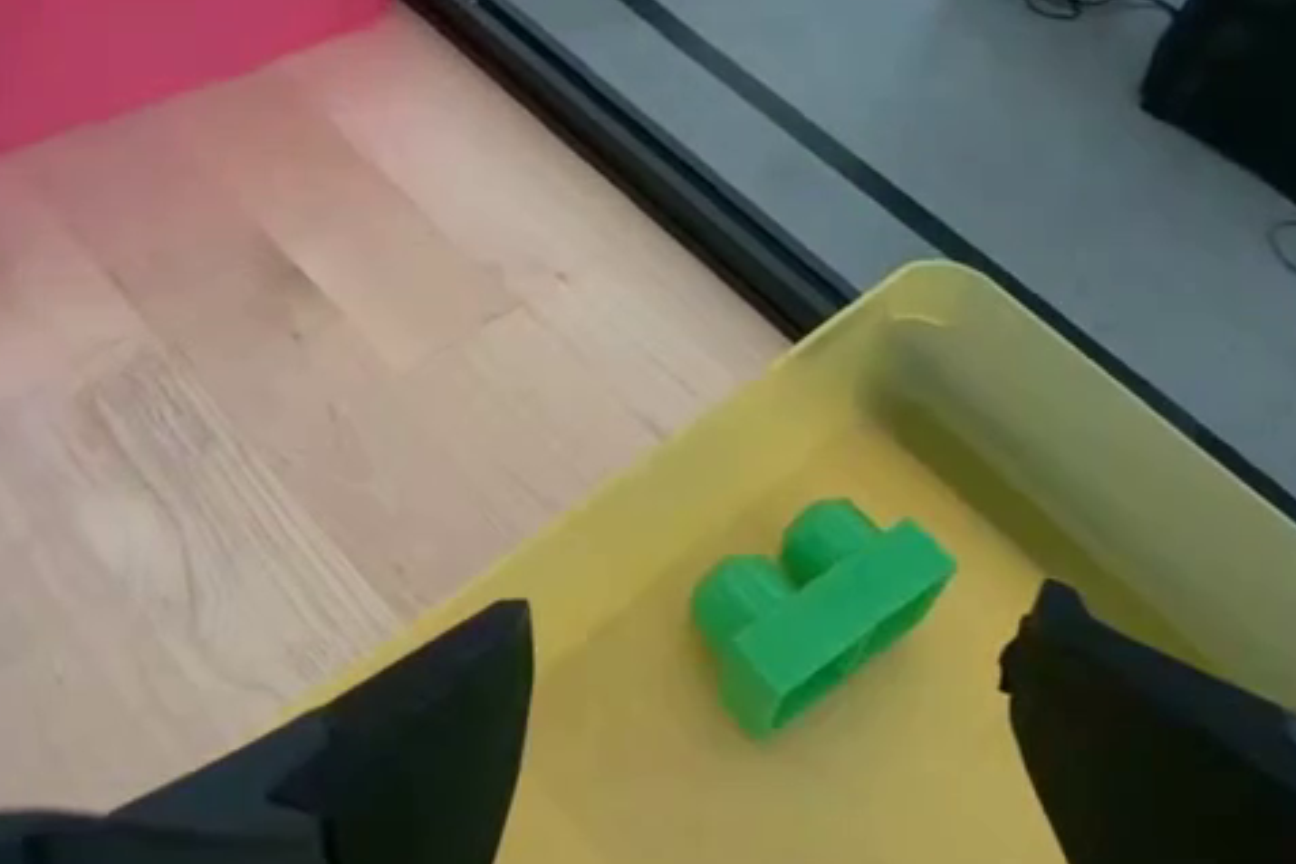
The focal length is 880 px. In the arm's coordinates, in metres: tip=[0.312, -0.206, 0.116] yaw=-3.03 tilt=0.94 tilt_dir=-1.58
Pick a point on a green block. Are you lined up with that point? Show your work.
Green block: at (819, 615)
Going straight down, the gripper lands at: (649, 827)
Offset right in the image ≈ 0.034 m
Offset up in the image ≈ 0.040 m
Image right, in the arm's axes = (cos(yaw), sin(yaw)) = (cos(-3.03), sin(-3.03)) = (-0.994, -0.111)
Image up, in the arm's axes = (-sin(yaw), cos(yaw)) = (0.111, -0.994)
Move = offset right × image right + offset up × image up = 0.034 × (-0.994, -0.111) + 0.040 × (0.111, -0.994) = (-0.029, -0.044) m
Target = tip + move = (0.312, -0.206) + (-0.029, -0.044) = (0.283, -0.250) m
Distance to move = √((-0.029)² + (-0.044)²) = 0.053 m
Lined up (within 0.02 m)? 0.053 ≥ 0.02, so no
